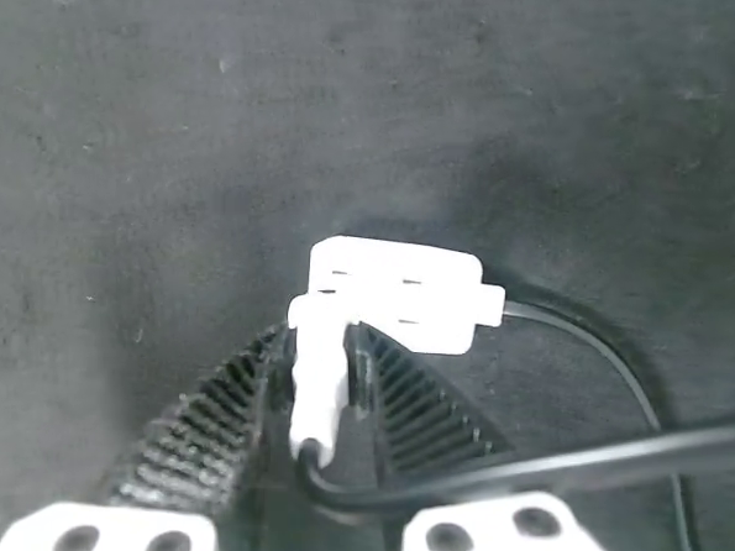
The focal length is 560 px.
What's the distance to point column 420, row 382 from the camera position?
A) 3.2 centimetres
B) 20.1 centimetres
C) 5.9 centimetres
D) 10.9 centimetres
D) 10.9 centimetres
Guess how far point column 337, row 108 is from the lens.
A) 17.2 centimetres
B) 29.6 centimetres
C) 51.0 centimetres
A) 17.2 centimetres
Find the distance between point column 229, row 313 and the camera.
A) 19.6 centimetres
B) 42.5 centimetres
A) 19.6 centimetres
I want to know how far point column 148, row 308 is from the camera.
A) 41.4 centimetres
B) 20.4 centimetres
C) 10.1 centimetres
B) 20.4 centimetres
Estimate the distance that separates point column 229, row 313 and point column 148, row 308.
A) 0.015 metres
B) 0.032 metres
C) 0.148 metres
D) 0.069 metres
B) 0.032 metres
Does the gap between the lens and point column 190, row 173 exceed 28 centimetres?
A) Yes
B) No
B) No
